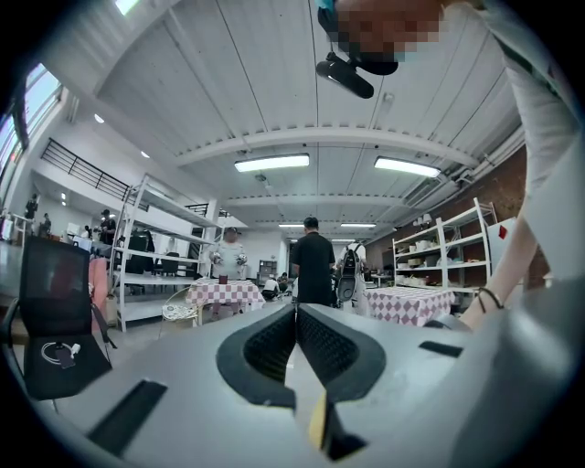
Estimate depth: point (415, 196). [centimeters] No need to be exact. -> 265 centimeters
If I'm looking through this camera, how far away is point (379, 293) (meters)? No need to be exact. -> 1.25 meters
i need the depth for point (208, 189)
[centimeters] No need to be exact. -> 326 centimeters
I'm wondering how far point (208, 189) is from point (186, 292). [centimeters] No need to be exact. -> 289 centimeters
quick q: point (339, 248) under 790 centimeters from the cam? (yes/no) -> Yes
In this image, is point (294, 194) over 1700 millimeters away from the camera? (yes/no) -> Yes
